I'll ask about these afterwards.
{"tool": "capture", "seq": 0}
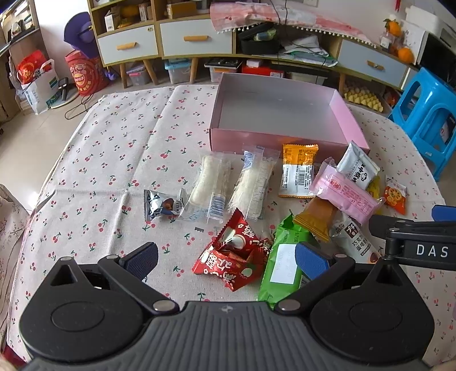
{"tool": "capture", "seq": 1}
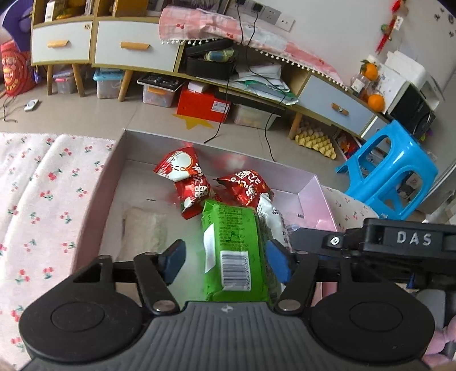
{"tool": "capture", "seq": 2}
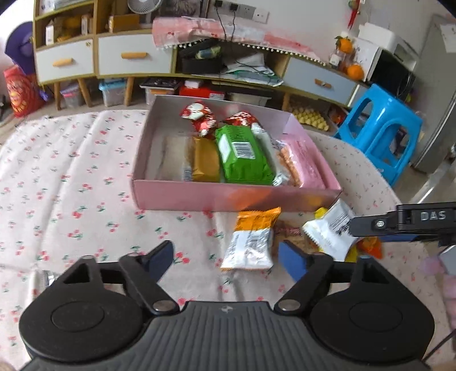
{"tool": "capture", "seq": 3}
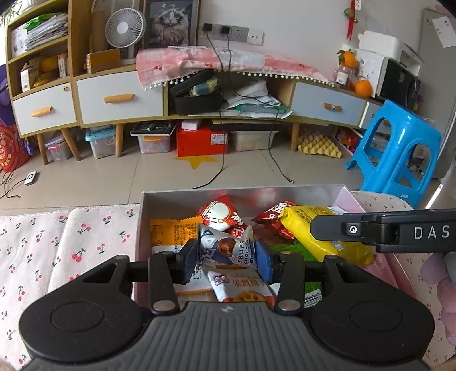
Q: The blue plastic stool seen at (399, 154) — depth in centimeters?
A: Approximately 62.5 centimeters.
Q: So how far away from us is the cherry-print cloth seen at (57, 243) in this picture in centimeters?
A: 17.8 centimeters or so.
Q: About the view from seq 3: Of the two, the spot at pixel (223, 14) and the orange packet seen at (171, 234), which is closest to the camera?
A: The orange packet seen at (171, 234), it seems.
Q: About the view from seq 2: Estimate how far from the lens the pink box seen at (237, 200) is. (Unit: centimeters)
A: Roughly 22.5 centimeters from the viewpoint.
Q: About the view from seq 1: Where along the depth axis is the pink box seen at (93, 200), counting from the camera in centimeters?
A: Roughly 14.1 centimeters.
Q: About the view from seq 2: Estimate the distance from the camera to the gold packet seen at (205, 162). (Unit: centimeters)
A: Close to 25.5 centimeters.
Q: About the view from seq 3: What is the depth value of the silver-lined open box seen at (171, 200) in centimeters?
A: Depth: 20.1 centimeters.
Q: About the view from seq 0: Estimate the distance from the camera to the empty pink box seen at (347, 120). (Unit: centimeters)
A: Approximately 33.8 centimeters.
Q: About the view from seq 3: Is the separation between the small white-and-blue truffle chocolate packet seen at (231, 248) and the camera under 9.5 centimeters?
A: no
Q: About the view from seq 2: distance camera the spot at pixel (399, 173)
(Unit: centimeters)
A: It's roughly 80.1 centimeters from the lens.
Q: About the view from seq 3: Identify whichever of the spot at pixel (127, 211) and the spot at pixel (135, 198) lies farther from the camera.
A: The spot at pixel (135, 198) is farther.
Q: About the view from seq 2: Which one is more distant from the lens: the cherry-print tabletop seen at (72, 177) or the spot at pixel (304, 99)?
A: It would be the spot at pixel (304, 99).
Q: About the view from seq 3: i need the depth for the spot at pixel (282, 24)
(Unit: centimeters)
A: Somewhere near 80.8 centimeters.
